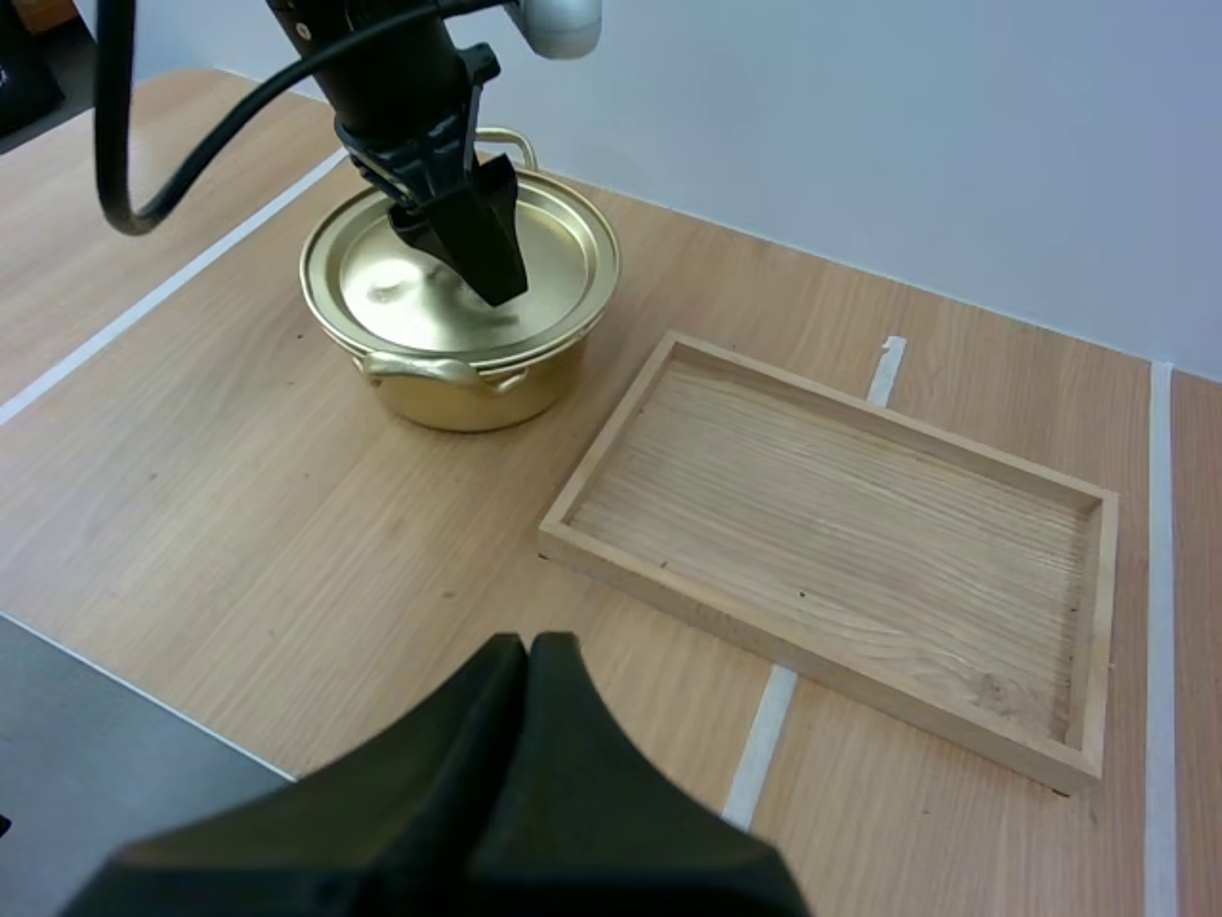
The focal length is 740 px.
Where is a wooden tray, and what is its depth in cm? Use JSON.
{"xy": [909, 564], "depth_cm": 37.2}
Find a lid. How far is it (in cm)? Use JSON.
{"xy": [379, 295], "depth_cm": 38.4}
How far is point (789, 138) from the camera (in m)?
0.484
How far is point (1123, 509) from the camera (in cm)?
41.0
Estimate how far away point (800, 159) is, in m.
0.491
